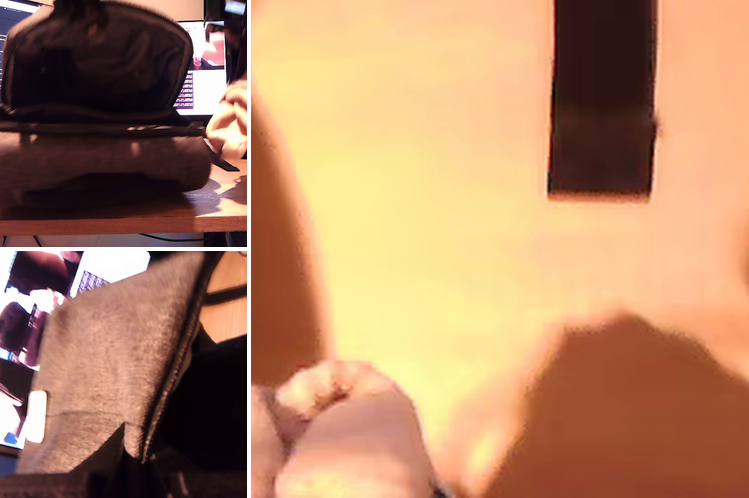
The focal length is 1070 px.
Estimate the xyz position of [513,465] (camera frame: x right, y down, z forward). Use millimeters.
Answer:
(3, 57, 286)

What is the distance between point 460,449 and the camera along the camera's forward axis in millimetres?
287

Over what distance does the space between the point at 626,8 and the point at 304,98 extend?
0.309ft

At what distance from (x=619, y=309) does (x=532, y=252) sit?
0.091 ft

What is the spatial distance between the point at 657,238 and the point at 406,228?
0.221 feet

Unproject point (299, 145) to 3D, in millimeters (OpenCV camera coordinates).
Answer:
(-58, -30, 310)

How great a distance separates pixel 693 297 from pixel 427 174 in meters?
0.079

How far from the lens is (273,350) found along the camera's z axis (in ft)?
0.968

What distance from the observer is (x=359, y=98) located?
0.312 metres

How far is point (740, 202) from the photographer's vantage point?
0.987ft

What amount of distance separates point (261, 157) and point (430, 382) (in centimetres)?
8.3

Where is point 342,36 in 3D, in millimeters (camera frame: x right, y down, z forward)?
(-46, -63, 317)

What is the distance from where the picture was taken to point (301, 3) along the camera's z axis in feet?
1.050

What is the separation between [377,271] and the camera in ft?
0.983

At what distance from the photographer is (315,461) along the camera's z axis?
0.371ft

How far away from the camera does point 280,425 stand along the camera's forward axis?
126 mm

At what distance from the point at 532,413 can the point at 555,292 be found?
0.110 ft

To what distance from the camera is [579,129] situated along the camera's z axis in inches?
12.09
